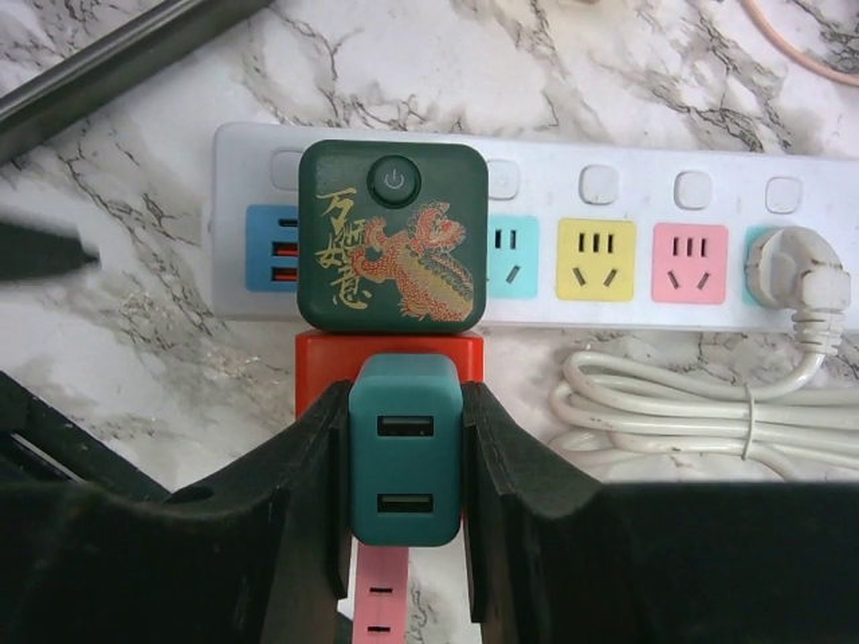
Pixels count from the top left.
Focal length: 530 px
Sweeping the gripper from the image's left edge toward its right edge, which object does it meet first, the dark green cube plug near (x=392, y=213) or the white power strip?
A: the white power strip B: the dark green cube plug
B: the dark green cube plug
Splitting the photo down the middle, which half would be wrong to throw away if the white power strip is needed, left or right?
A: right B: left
A: right
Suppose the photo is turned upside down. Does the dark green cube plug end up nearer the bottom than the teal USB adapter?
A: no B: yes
B: yes
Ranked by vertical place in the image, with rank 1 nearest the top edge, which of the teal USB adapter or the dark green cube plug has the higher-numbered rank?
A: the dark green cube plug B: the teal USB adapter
B: the teal USB adapter
